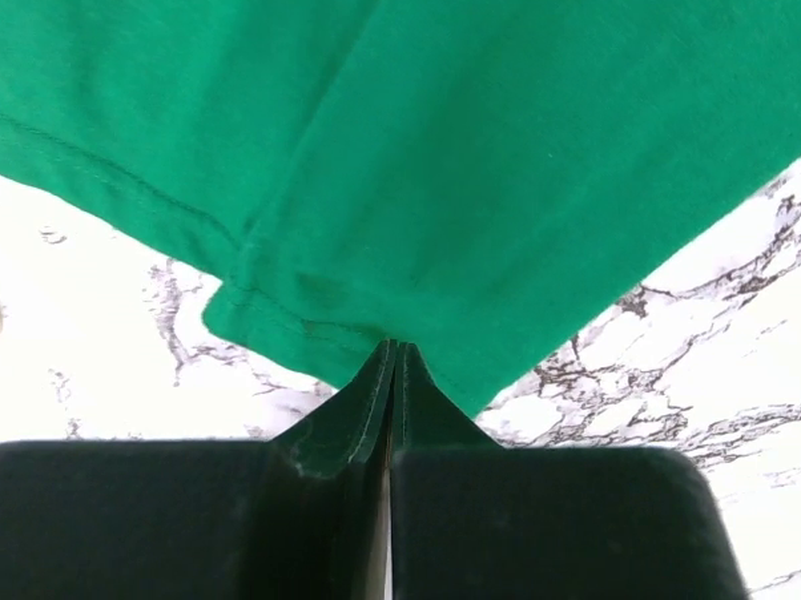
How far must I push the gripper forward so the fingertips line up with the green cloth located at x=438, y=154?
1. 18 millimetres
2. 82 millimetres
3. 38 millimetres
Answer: 3
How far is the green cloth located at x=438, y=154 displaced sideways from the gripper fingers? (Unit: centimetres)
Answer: Right by 1.1 centimetres
